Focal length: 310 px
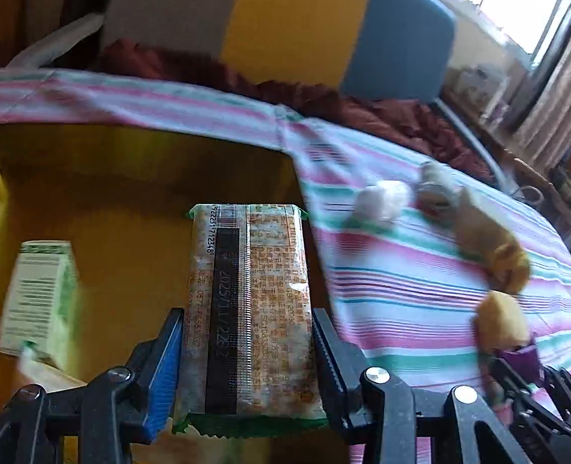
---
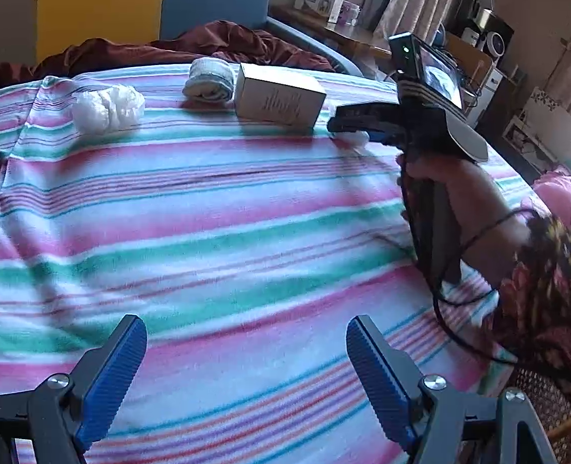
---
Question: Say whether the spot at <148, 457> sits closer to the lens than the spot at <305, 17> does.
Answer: Yep.

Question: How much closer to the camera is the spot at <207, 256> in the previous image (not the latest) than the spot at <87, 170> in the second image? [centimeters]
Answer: 8.3 centimetres.

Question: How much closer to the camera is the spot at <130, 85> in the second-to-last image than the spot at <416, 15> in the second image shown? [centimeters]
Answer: 94.7 centimetres.

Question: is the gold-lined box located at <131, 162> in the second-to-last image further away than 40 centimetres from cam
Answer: Nope.

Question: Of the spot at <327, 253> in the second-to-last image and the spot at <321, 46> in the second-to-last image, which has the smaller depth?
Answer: The spot at <327, 253> in the second-to-last image.

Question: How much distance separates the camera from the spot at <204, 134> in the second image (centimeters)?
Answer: Approx. 28.0 centimetres.

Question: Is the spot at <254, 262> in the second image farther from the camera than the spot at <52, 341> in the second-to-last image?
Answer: Yep.

